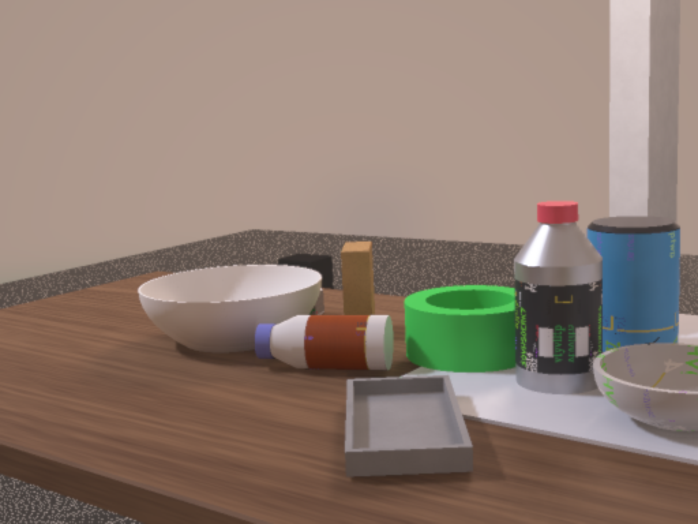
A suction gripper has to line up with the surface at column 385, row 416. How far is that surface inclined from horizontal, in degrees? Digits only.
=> 0
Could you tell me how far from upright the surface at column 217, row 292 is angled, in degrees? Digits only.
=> 31
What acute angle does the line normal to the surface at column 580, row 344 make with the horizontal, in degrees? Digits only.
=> 0
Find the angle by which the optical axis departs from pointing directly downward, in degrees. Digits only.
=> 80
